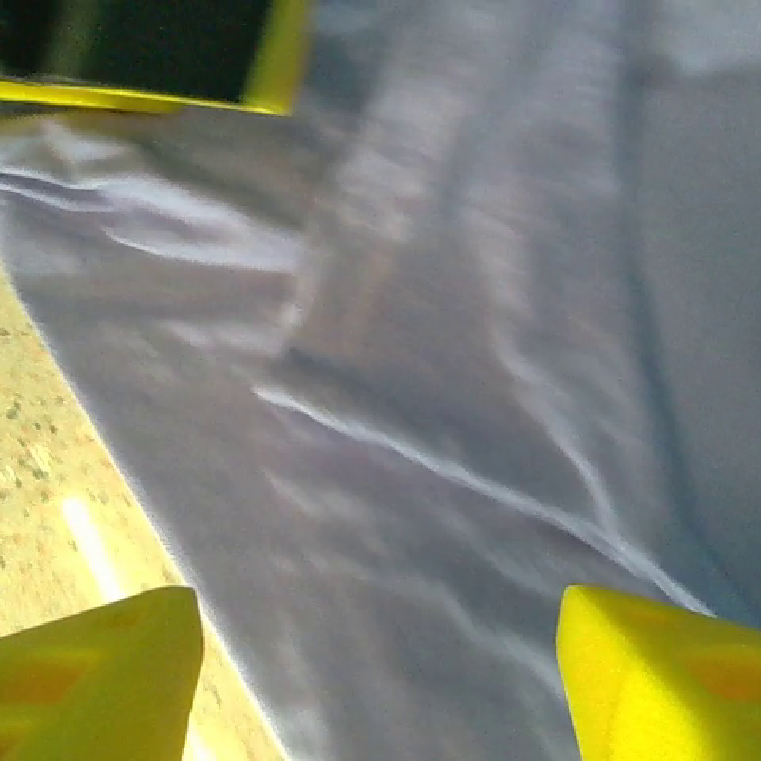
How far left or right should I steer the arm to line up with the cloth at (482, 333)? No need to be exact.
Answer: Right 3 cm.
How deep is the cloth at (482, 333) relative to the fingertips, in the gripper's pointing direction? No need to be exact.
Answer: About 9 cm.
